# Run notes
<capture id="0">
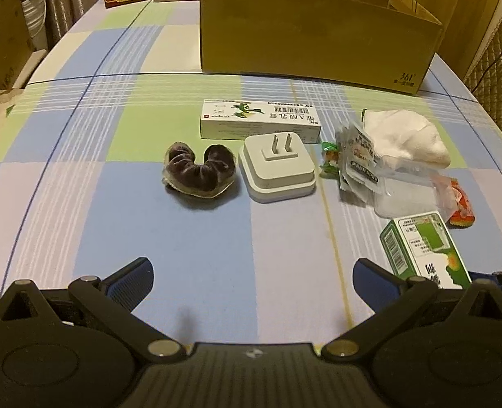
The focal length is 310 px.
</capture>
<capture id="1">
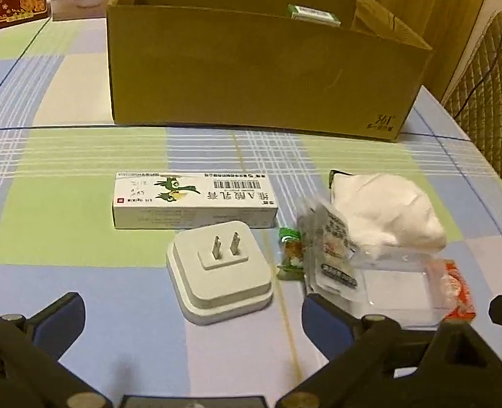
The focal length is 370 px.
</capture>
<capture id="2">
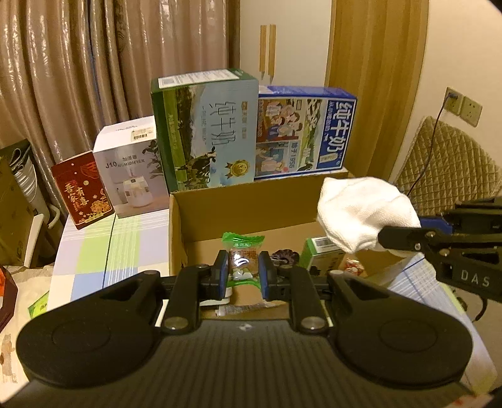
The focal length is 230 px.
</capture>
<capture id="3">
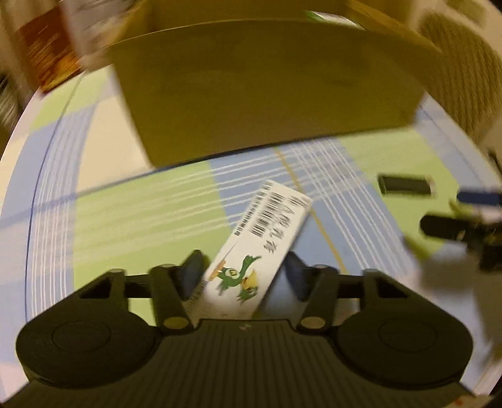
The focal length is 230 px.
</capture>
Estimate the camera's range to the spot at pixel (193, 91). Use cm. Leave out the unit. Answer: 15.4
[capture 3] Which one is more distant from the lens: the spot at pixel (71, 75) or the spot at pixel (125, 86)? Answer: spot at pixel (71, 75)
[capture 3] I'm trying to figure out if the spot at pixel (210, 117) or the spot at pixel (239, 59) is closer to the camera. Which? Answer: spot at pixel (239, 59)
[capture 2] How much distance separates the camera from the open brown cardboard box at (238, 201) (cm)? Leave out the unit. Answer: 40.0
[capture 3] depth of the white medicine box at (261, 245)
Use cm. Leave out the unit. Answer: 14.5
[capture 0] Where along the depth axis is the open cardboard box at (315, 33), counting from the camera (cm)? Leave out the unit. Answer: 33.7
